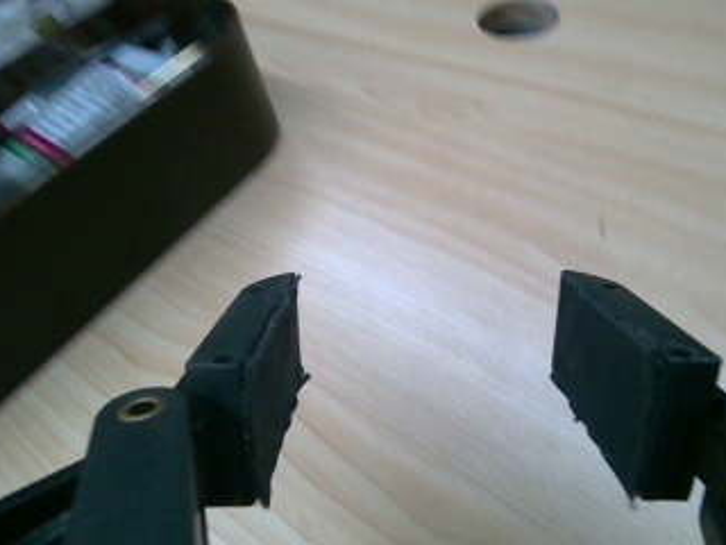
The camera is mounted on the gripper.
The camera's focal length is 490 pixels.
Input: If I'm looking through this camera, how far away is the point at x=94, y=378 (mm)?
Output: Depth: 202 mm.
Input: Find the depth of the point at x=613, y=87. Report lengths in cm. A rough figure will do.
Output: Maybe 25 cm.
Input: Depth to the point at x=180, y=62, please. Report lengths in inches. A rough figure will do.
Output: About 8 in.
